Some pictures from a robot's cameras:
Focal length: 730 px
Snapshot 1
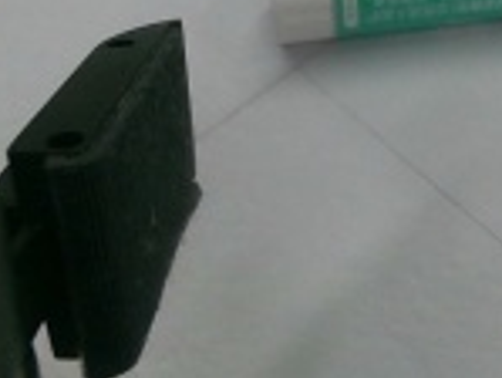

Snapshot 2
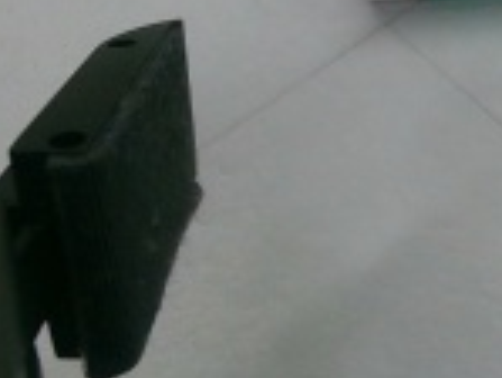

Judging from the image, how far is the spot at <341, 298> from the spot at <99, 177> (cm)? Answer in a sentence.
Taking depth into account, the spot at <341, 298> and the spot at <99, 177> are 7.7cm apart.
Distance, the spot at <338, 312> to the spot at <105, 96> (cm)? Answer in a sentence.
The direct distance between the spot at <338, 312> and the spot at <105, 96> works out to 7.3cm.
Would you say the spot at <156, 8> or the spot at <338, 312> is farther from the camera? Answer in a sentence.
In this photo, of the spot at <156, 8> and the spot at <338, 312>, the more distant one is the spot at <156, 8>.
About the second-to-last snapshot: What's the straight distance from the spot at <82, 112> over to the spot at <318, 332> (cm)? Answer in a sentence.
The Euclidean distance from the spot at <82, 112> to the spot at <318, 332> measures 7.9cm.
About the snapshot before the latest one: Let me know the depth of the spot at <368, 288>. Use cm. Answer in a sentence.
Relative to the camera, the spot at <368, 288> sits at a depth of 15.2cm.
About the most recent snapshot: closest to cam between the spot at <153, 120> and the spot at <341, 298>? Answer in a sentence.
Measured from the camera, the closer of the spot at <153, 120> and the spot at <341, 298> is the spot at <153, 120>.
